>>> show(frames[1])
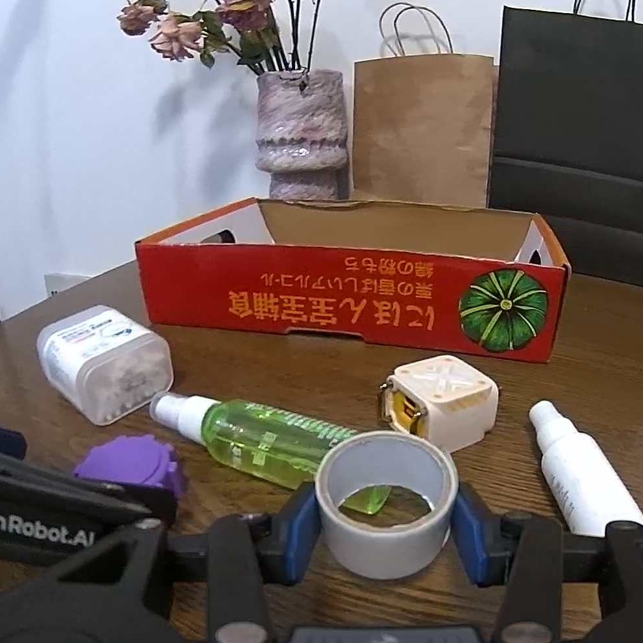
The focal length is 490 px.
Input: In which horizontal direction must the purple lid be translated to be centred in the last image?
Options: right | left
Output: right
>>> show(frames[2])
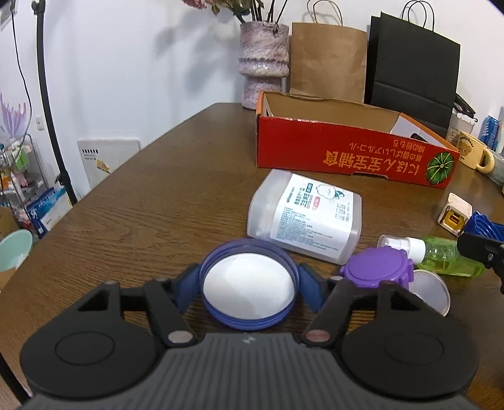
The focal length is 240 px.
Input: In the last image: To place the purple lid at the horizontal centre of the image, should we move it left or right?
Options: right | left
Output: left
